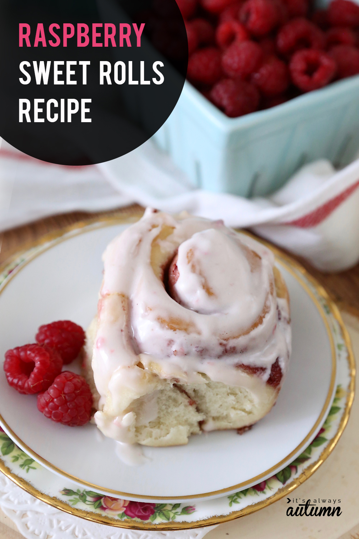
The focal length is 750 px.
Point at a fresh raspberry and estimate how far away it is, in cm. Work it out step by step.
Location: (32, 368)
Edges: (5, 372), (62, 363)
Span in the image = √((62 − 5)² + (372 − 363)²) = 58 px
Real span ≈ 2.5 cm
Depth = focal length × real span / span in the image = 750 × 2.5 / 58 = 32.3 cm
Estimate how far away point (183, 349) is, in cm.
30.1
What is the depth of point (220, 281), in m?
0.316
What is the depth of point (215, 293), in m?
0.313
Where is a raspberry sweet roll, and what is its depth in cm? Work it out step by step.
Location: (186, 331)
Edges: (158, 445), (214, 221)
Span in the image = √((214 − 158)² + (445 − 221)²) = 231 px
Real span ≈ 9.6 cm
Depth = focal length × real span / span in the image = 750 × 9.6 / 231 = 31.2 cm
